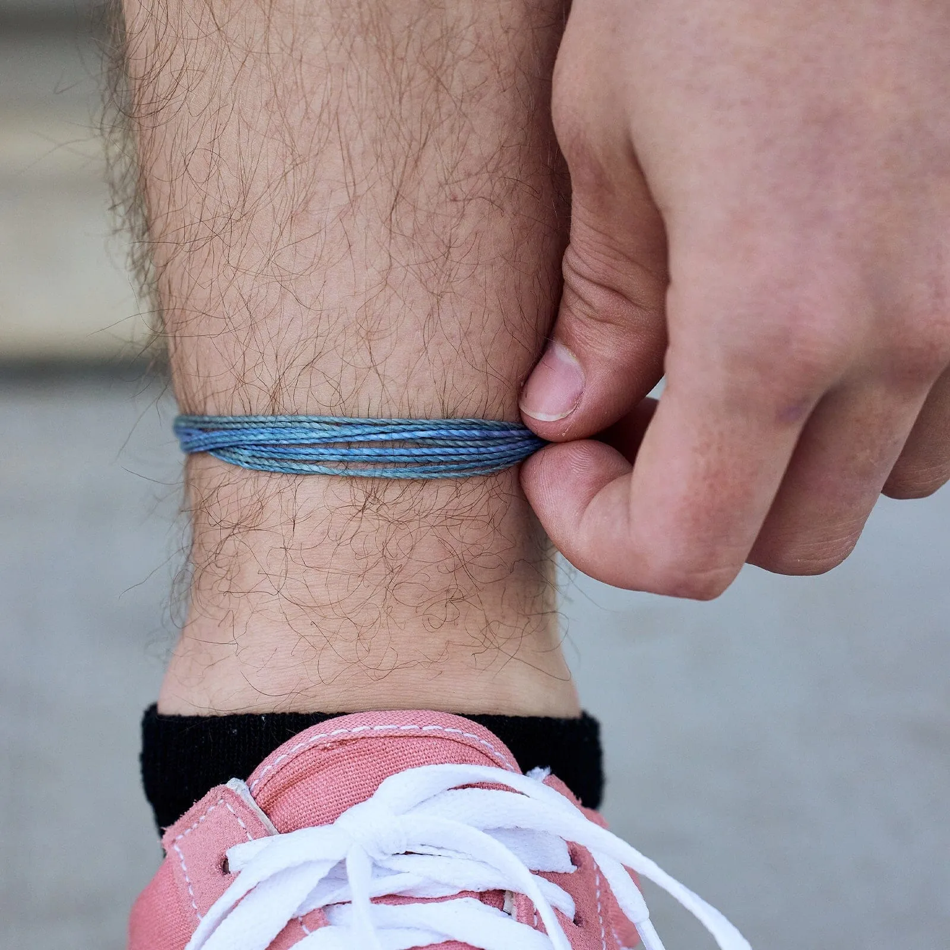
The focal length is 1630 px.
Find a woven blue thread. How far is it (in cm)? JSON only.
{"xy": [360, 444], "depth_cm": 30.6}
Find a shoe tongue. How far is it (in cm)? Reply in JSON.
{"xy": [363, 762], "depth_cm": 30.4}
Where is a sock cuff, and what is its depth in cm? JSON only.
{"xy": [259, 735], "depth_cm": 31.2}
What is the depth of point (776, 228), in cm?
25.0
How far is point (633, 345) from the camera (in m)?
0.30
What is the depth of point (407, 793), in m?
0.30
